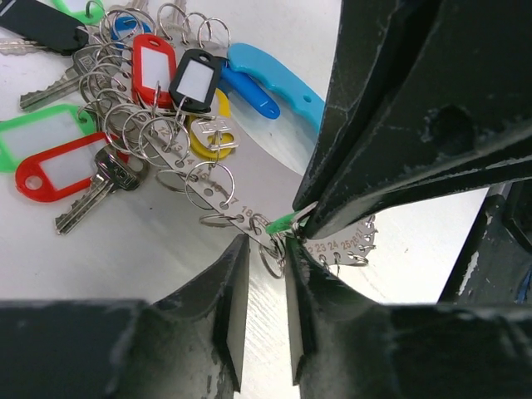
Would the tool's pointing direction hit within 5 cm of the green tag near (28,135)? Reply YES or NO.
NO
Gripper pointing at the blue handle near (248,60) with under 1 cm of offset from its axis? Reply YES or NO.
NO
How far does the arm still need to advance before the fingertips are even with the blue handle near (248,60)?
Around 12.0 cm forward.
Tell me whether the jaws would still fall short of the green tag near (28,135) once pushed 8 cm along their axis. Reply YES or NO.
NO
